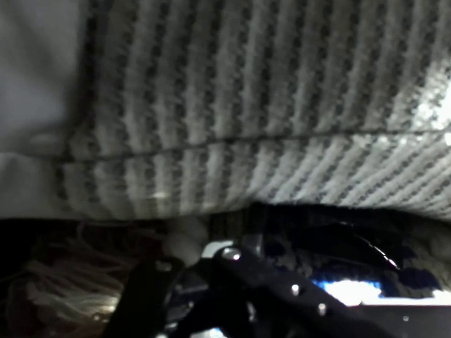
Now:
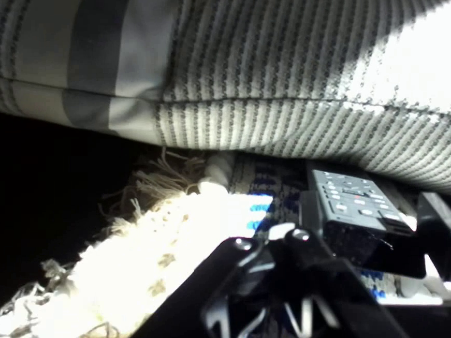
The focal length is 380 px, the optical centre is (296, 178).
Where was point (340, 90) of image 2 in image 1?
[443, 111]
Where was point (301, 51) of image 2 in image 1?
[367, 35]
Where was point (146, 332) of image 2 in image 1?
on the gripper
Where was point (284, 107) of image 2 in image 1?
[330, 149]
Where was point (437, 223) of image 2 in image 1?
on the gripper
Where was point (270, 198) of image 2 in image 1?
hidden
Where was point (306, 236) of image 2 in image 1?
on the gripper
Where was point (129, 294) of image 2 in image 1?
out of view
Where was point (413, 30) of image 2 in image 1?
out of view
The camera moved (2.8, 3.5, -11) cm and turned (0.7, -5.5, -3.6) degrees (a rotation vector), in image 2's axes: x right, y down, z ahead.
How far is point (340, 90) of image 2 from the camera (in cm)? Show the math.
Match in image 1: (443, 111)
Lens distortion: small
Corrected for the turn = (443, 111) rotated by (-0.7, 5.5, 3.6) degrees = (490, 124)
Shift in x = 490 - 340 = 150 px
Pixels from centre = 490 - 296 = 194 px
Depth = (focal length · move right - pixels from centre · move ahead) / shift = (380 · 2.8 - 194 · (-11)) / 150 = (1064 - (-2134)) / 150 = 3198 / 150 = 21.3 cm
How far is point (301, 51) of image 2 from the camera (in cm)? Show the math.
Match in image 1: (367, 35)
Lens distortion: small
Corrected for the turn = (367, 35) rotated by (-0.7, 5.5, 3.6) degrees = (414, 43)
Shift in x = 414 - 301 = 113 px
Pixels from centre = 414 - 296 = 118 px
Depth = (focal length · move right - pixels from centre · move ahead) / shift = (380 · 2.8 - 118 · (-11)) / 113 = (1064 - (-1298)) / 113 = 2362 / 113 = 20.9 cm
